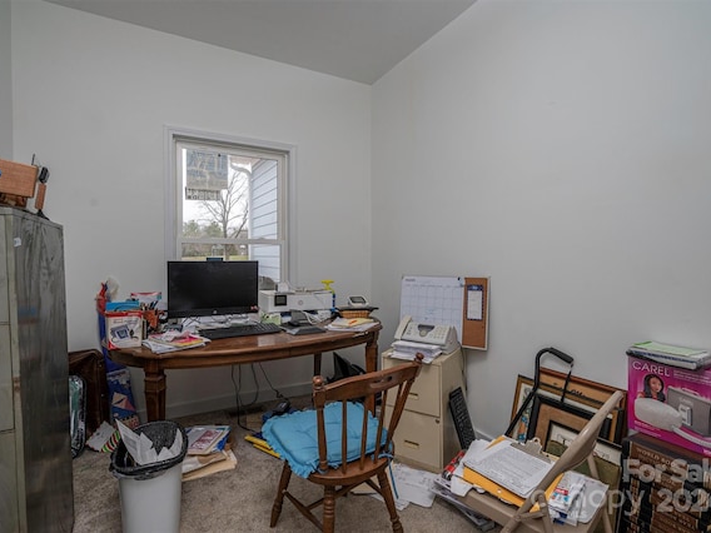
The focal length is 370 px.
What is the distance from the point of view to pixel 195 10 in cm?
241

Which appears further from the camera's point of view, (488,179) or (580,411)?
(488,179)

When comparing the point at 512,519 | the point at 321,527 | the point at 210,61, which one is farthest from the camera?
the point at 210,61

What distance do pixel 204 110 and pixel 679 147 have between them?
288 centimetres

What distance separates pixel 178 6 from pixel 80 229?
1.60 m

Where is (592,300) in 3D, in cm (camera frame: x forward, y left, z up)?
(178, -114, -17)

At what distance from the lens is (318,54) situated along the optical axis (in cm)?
295

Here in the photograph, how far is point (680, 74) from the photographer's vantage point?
146cm

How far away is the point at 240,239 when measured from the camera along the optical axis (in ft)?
10.0

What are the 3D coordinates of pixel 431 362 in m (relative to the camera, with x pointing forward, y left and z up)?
(2.09, -0.43, -0.54)

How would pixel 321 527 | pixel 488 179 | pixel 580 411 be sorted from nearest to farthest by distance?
pixel 321 527
pixel 580 411
pixel 488 179

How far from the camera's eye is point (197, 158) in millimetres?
2888

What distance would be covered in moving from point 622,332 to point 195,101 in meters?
3.08

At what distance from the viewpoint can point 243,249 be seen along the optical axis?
3109 mm

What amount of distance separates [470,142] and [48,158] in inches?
108

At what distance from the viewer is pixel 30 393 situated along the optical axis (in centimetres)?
114

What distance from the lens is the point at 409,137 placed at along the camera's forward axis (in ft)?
9.76

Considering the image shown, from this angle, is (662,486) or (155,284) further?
(155,284)

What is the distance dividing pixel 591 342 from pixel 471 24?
2.10m

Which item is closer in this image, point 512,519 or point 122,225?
point 512,519

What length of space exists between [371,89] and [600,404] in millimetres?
3096

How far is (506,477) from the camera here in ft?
4.85

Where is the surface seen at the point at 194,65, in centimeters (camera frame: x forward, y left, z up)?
(276, 122, 152)
